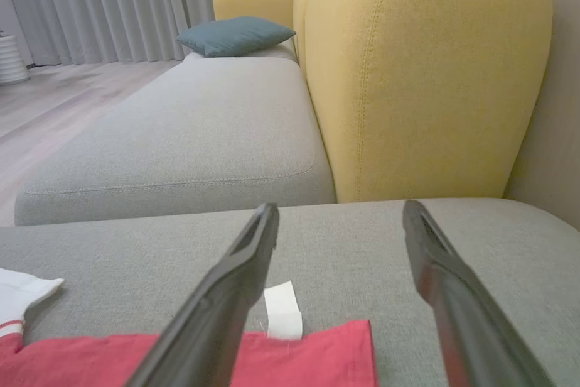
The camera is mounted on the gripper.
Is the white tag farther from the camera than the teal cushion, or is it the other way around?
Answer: teal cushion
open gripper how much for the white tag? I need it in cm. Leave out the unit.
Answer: 2.6
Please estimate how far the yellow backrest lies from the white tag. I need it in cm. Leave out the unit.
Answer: 35.1
